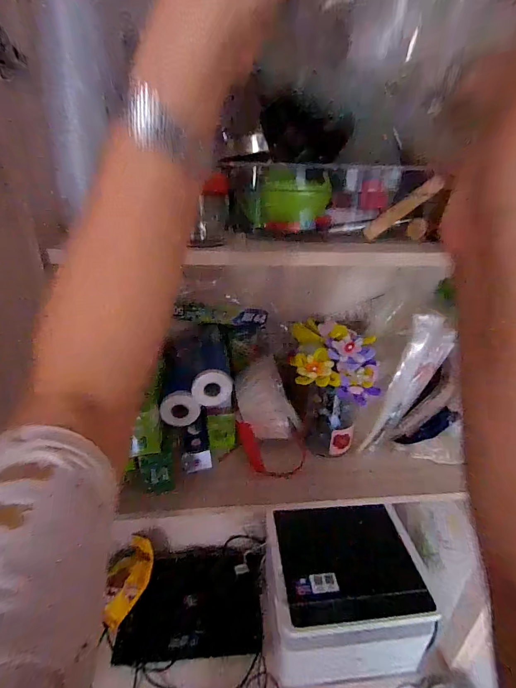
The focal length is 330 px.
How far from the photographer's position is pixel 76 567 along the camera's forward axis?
6.98 inches

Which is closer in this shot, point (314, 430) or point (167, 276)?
point (167, 276)

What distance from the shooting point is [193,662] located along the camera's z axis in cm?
85.6

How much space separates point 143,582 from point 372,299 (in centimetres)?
97.4

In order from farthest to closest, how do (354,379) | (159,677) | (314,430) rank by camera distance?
(159,677)
(314,430)
(354,379)

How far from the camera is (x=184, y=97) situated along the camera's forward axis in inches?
6.08

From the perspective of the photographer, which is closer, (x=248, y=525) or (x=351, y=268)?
(x=351, y=268)

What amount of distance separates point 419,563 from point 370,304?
67.7cm

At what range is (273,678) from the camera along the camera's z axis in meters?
0.81

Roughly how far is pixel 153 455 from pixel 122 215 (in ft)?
1.56

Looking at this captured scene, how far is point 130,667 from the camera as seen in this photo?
81.3 cm

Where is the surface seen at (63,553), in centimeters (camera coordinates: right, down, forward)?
(-9.8, 10.6, 16.8)

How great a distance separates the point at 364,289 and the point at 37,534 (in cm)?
74.2

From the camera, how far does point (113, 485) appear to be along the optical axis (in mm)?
206

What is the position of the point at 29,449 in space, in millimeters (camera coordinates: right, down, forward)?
(-119, 55, 173)

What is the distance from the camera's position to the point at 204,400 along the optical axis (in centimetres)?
55.5

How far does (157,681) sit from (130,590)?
20.6cm

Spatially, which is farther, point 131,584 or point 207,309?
point 131,584

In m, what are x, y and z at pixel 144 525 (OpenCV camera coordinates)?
(-0.340, 0.542, 0.996)

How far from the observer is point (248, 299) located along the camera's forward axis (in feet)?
2.42

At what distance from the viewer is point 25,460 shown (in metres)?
0.17

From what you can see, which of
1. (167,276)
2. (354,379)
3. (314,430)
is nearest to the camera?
(167,276)

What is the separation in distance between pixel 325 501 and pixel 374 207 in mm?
705
